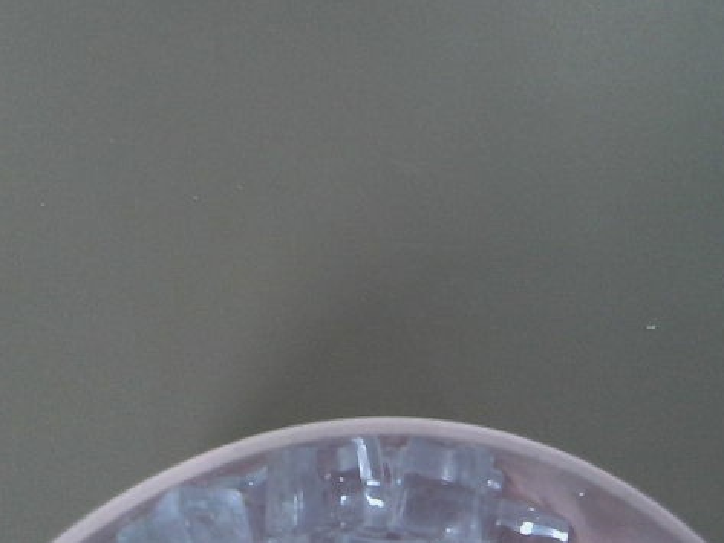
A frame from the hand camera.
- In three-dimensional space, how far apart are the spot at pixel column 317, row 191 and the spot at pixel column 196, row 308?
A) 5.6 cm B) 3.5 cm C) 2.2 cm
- A
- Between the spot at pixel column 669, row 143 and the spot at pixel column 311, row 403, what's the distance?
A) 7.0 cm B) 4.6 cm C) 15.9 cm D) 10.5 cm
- C
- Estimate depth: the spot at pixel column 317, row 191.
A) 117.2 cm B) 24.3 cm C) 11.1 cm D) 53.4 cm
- B
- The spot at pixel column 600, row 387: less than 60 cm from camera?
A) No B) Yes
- B
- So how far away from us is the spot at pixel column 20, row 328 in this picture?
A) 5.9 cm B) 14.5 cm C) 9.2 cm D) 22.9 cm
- D
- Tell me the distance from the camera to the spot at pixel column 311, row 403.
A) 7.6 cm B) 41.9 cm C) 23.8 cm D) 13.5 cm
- C
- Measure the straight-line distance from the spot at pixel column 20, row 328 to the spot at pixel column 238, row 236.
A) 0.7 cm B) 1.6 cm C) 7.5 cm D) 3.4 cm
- C
